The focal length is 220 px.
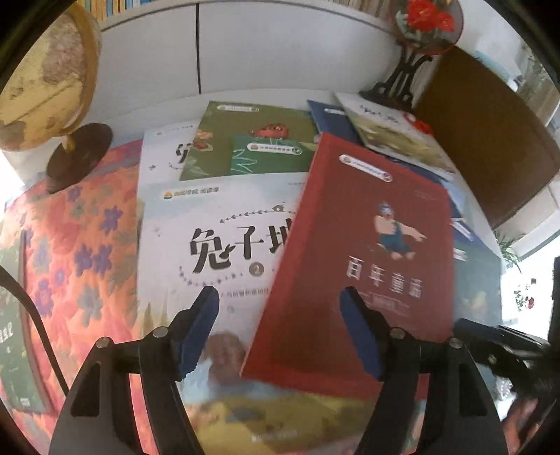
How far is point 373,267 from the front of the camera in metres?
0.149

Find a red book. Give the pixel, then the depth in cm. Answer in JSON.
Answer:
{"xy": [368, 252], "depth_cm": 15.3}

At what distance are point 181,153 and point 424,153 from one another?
33.0cm

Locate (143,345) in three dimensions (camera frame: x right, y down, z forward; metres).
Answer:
(-0.050, 0.042, 0.061)

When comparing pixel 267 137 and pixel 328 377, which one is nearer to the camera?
pixel 328 377

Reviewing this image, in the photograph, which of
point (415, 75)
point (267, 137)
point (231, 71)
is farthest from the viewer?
point (415, 75)

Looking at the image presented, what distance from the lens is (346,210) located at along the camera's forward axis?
0.166 m

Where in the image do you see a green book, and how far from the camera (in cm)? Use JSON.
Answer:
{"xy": [252, 144], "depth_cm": 20.9}

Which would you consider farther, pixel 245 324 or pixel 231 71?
pixel 231 71

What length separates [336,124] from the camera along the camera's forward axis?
253 millimetres

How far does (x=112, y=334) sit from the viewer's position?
119 millimetres

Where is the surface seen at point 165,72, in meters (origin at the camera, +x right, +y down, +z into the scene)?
(-0.179, -0.257, 0.237)

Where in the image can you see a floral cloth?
(77, 252)

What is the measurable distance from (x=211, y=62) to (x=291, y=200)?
0.937ft

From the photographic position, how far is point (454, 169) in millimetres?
313

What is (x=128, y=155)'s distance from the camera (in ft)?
0.677

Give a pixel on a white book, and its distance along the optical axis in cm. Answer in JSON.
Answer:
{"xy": [214, 245], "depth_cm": 15.0}

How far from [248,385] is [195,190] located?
0.152 m

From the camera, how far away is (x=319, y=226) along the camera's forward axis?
15.7 centimetres

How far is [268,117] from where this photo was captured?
0.816 ft
